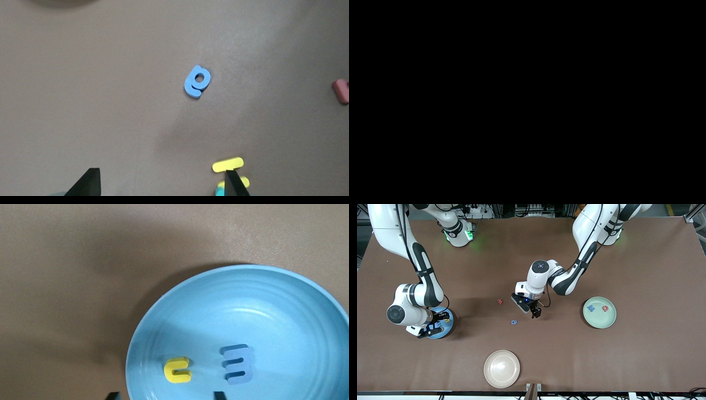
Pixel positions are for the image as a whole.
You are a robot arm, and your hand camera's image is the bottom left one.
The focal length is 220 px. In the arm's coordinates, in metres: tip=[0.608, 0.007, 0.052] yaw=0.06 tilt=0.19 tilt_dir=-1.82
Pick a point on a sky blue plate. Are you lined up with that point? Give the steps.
Sky blue plate: at (319, 295)
Spot straight below the gripper: (172, 368)
Gap right in the image: about 0.115 m
Gap up in the image: about 0.070 m
Image right, in the arm's axes = (cos(yaw), sin(yaw)) = (cos(0.06), sin(0.06)) = (0.998, 0.060)
Image up, in the arm's axes = (-sin(yaw), cos(yaw)) = (-0.060, 0.998)
Move = gap right * image right + gap up * image up = 0.115 * (0.998, 0.060) + 0.070 * (-0.060, 0.998) = (0.111, 0.077) m
Goal = tip + move = (0.608, 0.007) + (0.111, 0.077) = (0.719, 0.084) m
Length of the move = sqrt(0.111^2 + 0.077^2) = 0.135 m
Lined up (within 0.02 m)? 0.135 >= 0.02, so no
